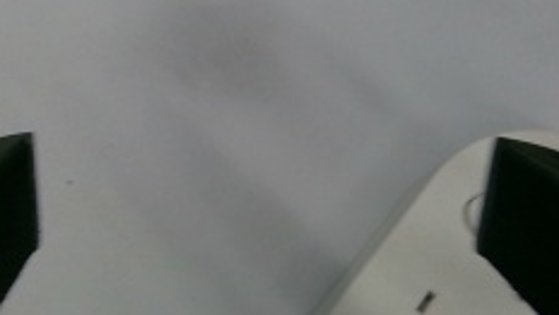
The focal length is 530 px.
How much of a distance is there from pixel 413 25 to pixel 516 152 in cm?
16.6

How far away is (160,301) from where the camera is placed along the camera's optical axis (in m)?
0.196

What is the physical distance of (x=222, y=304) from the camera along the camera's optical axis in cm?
19.8

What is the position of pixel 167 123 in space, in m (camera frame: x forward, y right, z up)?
(0.218, -0.048, 0.014)

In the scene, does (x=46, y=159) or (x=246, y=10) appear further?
(x=246, y=10)

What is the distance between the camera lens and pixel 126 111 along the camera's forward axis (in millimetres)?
217

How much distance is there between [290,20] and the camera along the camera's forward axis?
9.49 inches

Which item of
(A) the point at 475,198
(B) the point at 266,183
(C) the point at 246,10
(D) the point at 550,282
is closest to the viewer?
(D) the point at 550,282

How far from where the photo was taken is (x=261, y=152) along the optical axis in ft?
0.718

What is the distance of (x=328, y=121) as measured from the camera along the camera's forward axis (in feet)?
0.744

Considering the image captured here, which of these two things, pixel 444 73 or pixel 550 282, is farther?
pixel 444 73

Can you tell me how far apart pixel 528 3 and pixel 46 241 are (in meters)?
0.240

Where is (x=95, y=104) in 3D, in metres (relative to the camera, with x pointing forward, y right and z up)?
(0.216, -0.079, 0.023)

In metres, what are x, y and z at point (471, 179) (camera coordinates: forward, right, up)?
(0.193, 0.065, -0.007)

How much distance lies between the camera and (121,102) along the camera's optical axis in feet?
0.717

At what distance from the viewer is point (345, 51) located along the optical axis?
9.40 inches

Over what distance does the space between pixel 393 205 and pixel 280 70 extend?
0.241 ft

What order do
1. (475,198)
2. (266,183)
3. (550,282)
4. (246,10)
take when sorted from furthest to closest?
(246,10) → (266,183) → (475,198) → (550,282)

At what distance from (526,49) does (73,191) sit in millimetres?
208

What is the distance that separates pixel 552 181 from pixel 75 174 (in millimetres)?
172

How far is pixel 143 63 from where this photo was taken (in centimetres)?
22.6

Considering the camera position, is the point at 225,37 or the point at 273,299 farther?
the point at 225,37

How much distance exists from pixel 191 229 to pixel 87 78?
0.081 metres
